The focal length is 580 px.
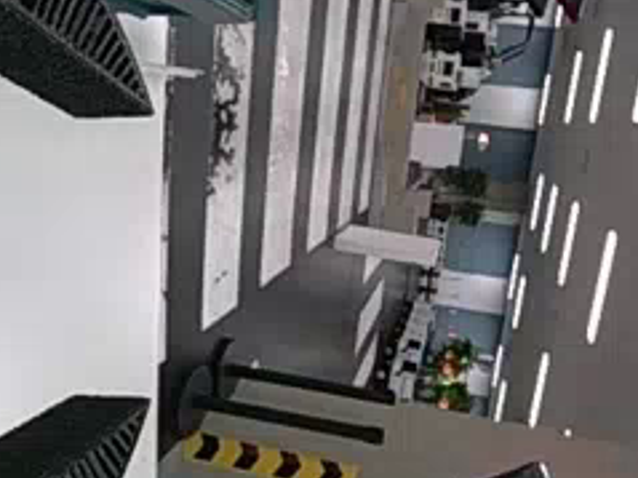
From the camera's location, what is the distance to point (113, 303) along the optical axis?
61.3cm

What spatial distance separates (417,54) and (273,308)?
5.11m

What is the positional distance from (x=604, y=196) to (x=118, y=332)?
7025 millimetres

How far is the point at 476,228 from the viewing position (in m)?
13.40

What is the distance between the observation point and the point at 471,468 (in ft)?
8.55

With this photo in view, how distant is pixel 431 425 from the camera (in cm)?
296.2

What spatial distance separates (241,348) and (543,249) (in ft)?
28.61

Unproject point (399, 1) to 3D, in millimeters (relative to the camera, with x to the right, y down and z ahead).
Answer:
(856, -2514, 6150)

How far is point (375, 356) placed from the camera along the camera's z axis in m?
9.23

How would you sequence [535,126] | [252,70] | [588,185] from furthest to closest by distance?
[535,126] > [588,185] > [252,70]

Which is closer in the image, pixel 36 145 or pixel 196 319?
pixel 36 145

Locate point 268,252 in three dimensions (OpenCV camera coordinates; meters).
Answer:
(-0.290, 0.081, 3.411)

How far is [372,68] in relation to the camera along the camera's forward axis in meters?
5.59

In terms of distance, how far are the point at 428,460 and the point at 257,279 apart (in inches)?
53.06

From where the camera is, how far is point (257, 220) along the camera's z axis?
317.1 centimetres

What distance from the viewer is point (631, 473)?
2.62m

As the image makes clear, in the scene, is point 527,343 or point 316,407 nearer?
point 316,407

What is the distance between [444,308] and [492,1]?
715.9 cm

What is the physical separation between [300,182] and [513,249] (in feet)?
34.19

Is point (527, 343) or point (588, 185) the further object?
point (527, 343)

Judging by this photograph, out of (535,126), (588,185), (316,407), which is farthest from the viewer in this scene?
(535,126)

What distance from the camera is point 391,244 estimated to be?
17.023ft

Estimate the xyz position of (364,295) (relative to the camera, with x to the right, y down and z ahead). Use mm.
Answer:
(578, 708, 7230)
